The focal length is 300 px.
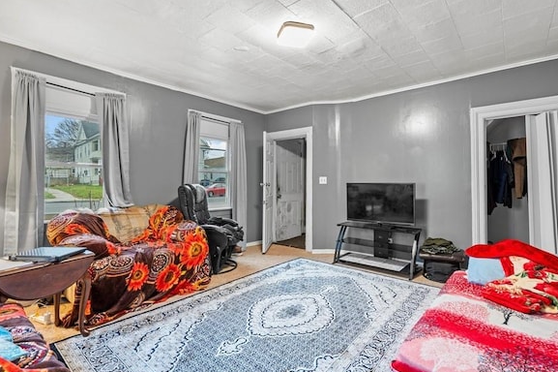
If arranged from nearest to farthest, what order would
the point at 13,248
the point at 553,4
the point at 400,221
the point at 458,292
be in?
the point at 458,292 → the point at 553,4 → the point at 13,248 → the point at 400,221

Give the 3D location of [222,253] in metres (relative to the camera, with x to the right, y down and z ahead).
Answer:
(-0.73, 0.88, 3.91)

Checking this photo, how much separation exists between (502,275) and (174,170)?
391 cm

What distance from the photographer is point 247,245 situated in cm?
532

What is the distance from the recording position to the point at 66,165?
3409 millimetres

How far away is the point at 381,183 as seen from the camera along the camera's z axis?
4098mm

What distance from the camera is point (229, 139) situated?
5.02 metres

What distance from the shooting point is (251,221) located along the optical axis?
5453 millimetres

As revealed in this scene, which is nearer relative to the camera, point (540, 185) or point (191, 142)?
point (540, 185)

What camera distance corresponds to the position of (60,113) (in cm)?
334

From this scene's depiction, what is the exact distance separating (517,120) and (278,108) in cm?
375

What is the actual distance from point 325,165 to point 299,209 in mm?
1691

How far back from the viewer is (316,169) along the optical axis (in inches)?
196

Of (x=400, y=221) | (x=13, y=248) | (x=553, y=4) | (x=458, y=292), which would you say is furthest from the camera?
(x=400, y=221)

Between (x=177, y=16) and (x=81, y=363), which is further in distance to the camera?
(x=177, y=16)

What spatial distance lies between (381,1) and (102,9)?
2.17m

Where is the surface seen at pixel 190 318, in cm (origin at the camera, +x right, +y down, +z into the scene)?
(-74, 110, 251)

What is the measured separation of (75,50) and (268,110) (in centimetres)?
311

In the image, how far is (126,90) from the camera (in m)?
3.78

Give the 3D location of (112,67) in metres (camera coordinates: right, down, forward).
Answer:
(-1.98, -1.41, 3.55)

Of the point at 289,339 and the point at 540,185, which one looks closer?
the point at 289,339

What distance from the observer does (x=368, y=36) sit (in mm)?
2709

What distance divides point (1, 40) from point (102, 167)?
57.6 inches
